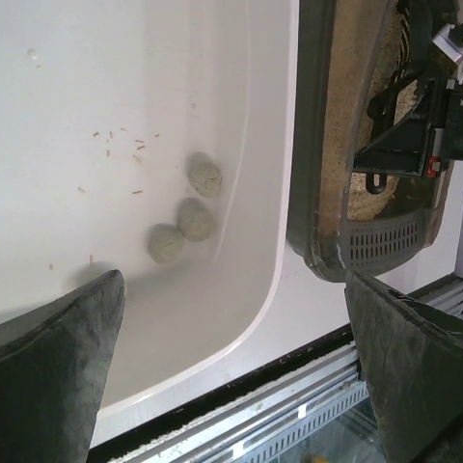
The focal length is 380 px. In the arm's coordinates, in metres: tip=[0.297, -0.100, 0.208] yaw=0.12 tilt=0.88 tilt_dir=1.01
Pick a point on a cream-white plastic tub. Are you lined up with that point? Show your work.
Cream-white plastic tub: pixel (69, 108)
Going straight down, the gripper lands at: (90, 212)
Gap right in the image ≈ -0.008 m
Gap up in the image ≈ 0.079 m
Image right, in the arm's axes = (cos(yaw), sin(yaw)) = (cos(0.12), sin(0.12)) = (0.993, 0.120)
Image up, in the arm's axes = (-sin(yaw), cos(yaw)) = (-0.120, 0.993)
Move = gap right × image right + gap up × image up = -0.008 × (0.993, 0.120) + 0.079 × (-0.120, 0.993) = (-0.017, 0.077) m
Target = tip + move = (0.297, -0.100) + (-0.017, 0.077) = (0.280, -0.023) m
Distance to move = √((-0.017)² + 0.077²) = 0.079 m
Lined up (within 0.02 m)? 0.079 ≥ 0.02, so no
